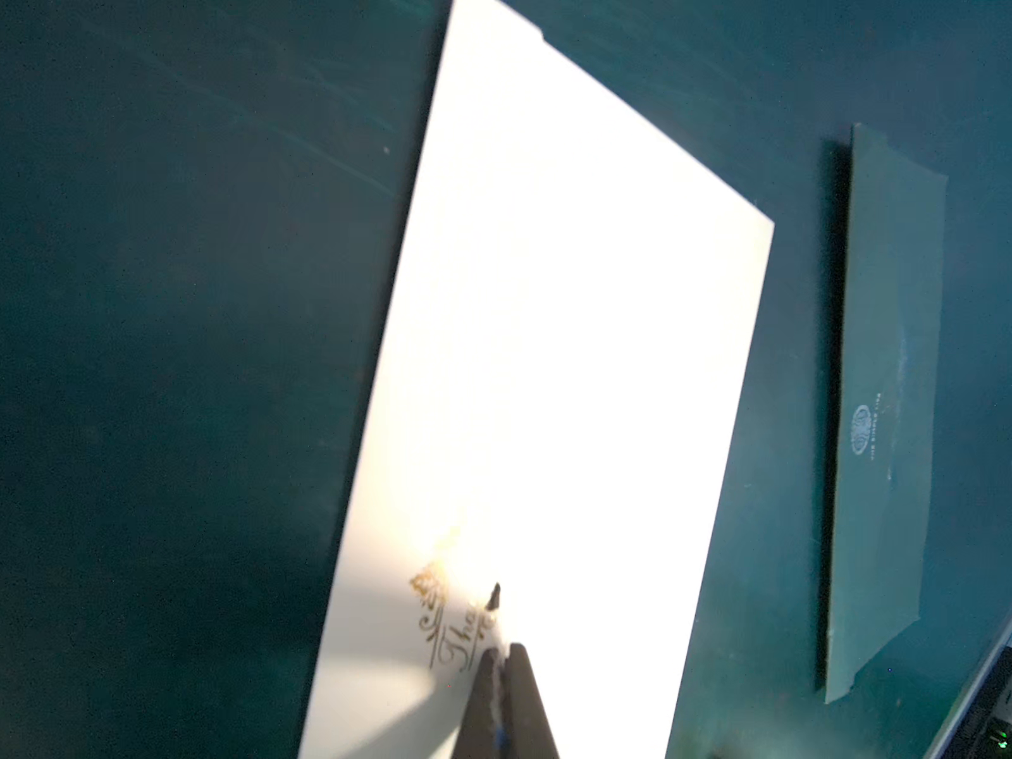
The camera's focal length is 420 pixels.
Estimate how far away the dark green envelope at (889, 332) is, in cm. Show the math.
Real span ~ 21.6 cm
Edge pixels: (870, 661), (900, 153)
Span in the image = sqrt((900 - 870)**2 + (661 - 153)**2) = 509 px
Distance = focal length * real span / span in the image = 420 * 21.6 / 509 = 17.8 cm
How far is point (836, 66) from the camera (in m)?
0.150
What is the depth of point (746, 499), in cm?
14.5
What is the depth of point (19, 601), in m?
0.061
